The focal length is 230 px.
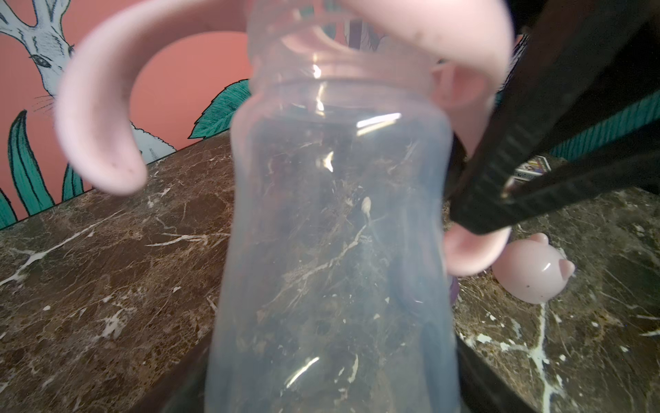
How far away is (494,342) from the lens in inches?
9.80

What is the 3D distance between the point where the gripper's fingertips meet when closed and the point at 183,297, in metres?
0.246

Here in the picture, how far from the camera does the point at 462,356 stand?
73 mm

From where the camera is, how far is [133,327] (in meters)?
0.249

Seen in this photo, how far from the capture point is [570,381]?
0.228m

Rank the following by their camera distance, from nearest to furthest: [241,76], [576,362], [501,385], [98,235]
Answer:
[501,385], [576,362], [98,235], [241,76]

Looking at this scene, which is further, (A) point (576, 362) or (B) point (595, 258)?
(B) point (595, 258)

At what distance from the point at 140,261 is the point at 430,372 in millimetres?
355

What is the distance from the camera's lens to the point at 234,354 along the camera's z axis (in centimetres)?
6.4

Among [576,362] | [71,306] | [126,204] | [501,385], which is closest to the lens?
[501,385]

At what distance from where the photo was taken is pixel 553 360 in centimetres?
24.0

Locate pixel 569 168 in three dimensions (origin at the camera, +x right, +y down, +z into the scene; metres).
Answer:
(0.070, -0.008, 0.066)

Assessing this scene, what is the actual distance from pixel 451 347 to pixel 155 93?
538mm

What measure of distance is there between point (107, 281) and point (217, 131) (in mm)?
355

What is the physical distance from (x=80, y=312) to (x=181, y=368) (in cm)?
30.4

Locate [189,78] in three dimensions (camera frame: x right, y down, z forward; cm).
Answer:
(-26.2, -22.0, 45.1)

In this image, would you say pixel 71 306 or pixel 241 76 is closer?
pixel 71 306

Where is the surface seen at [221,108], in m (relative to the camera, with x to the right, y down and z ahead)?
(-0.232, -0.193, 0.522)

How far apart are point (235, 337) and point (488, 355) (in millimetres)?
288

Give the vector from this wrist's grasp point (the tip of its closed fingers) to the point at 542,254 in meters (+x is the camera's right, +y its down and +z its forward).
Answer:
(0.250, 0.008, 0.169)

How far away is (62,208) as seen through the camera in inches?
13.80

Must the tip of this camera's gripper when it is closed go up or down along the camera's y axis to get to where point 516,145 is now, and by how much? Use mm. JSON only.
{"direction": "up", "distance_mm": 63}

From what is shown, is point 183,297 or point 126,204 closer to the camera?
point 183,297

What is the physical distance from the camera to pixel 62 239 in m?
0.316

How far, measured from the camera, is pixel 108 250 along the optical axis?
30.7 cm

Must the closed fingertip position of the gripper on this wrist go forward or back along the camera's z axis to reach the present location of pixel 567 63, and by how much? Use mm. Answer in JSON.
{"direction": "back", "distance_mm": 48}

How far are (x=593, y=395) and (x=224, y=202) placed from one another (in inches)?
18.66
